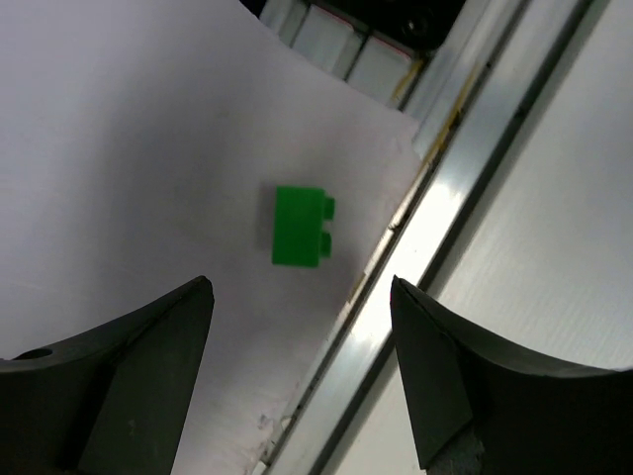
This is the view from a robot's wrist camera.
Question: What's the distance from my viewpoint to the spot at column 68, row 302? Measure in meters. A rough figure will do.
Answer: Approx. 0.20 m.

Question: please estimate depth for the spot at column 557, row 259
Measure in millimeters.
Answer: Approx. 190 mm.

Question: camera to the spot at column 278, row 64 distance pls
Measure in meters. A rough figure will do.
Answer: Approx. 0.18 m.

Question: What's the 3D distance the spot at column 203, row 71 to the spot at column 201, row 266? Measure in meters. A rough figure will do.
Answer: Approx. 0.09 m.

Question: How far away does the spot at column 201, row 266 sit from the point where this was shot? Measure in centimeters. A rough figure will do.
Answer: Approx. 19 cm.

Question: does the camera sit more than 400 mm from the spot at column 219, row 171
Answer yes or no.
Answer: No.

